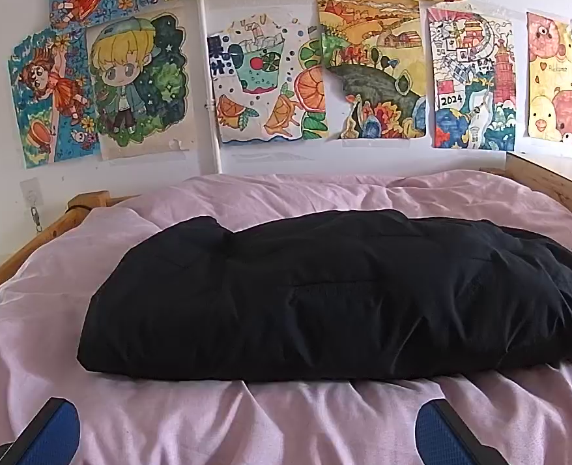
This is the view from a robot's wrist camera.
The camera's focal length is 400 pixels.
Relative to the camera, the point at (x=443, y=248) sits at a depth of 12.5 inches.
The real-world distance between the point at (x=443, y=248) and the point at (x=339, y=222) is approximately 4.0 inches.
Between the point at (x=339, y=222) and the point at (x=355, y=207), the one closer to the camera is the point at (x=339, y=222).
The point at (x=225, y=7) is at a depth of 32.3 inches.
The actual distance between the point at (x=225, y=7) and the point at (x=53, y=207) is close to 26.6 inches.
